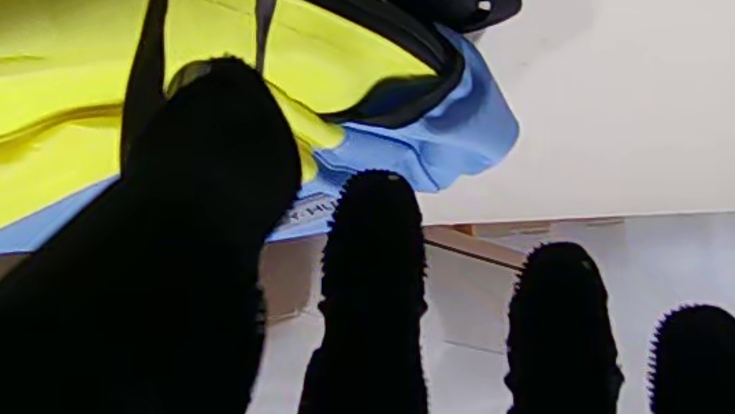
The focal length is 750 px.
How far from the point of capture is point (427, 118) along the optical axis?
28.4 centimetres

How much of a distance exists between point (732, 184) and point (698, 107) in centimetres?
20.0

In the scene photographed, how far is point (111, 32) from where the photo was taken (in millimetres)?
178

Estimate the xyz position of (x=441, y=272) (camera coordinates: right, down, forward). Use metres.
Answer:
(0.073, 0.063, 0.750)

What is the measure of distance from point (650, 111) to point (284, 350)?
404 millimetres

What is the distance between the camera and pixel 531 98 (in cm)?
41.6

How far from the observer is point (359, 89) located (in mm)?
257

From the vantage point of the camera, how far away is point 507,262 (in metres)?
0.76

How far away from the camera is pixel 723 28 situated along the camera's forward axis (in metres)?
0.35

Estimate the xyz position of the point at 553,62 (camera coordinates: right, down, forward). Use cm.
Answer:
(9.5, -7.4, 37.4)

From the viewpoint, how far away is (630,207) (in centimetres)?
67.1

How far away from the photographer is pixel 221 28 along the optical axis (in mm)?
196

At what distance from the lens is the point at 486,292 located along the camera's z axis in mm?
750

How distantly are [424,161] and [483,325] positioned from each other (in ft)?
1.46

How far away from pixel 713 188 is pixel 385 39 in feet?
1.60

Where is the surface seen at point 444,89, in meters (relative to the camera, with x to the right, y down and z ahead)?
(0.028, -0.043, 0.267)
